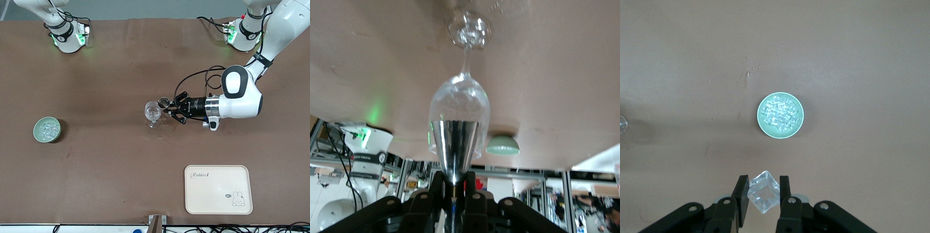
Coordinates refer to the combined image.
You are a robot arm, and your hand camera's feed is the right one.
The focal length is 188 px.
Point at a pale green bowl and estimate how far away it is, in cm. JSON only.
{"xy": [773, 130], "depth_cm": 57.5}
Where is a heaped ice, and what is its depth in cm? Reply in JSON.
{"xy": [780, 114], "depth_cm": 56.9}
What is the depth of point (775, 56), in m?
0.572
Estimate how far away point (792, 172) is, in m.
0.614
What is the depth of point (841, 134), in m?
0.594
